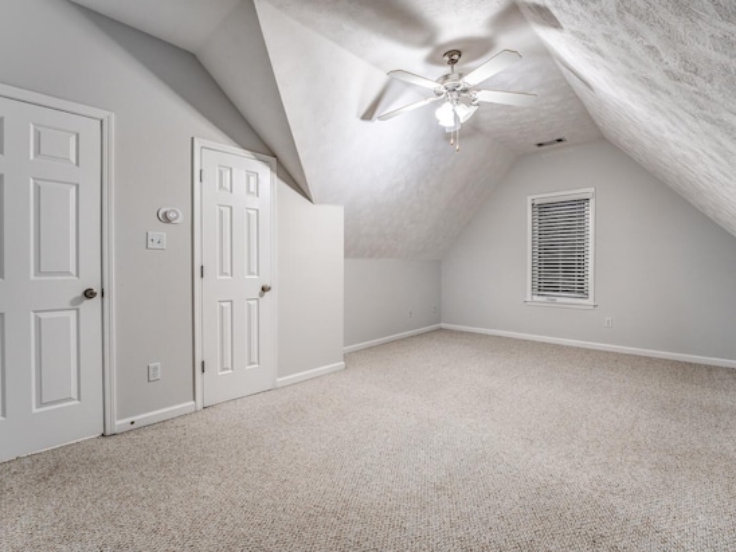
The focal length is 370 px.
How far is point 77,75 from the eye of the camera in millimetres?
2177

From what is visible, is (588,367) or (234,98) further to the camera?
(588,367)

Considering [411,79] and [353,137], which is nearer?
[411,79]

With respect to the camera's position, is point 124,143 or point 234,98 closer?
point 124,143

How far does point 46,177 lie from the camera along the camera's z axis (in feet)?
6.88

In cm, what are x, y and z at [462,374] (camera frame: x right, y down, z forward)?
(96, 100, 385)

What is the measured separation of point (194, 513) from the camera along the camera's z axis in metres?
1.64

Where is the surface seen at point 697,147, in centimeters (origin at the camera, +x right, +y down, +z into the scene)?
(188, -74, 223)

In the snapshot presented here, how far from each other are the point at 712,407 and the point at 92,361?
179 inches

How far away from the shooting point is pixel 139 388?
2481 mm

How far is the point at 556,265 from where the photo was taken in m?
5.32

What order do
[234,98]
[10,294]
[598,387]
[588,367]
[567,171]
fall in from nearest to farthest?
[10,294], [234,98], [598,387], [588,367], [567,171]

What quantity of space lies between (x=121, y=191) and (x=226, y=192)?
749 millimetres

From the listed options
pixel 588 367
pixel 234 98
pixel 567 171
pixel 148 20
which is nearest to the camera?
pixel 148 20

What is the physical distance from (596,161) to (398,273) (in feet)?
9.60

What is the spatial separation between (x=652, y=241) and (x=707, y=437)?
2.79m

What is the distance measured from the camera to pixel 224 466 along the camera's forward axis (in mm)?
2039

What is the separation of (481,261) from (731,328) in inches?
113

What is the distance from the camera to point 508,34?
255 centimetres

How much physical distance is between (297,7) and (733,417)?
4.16 meters

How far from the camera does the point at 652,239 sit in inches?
182

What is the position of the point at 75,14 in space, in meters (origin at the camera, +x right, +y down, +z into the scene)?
(-1.78, -1.59, 2.16)

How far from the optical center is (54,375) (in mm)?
2142
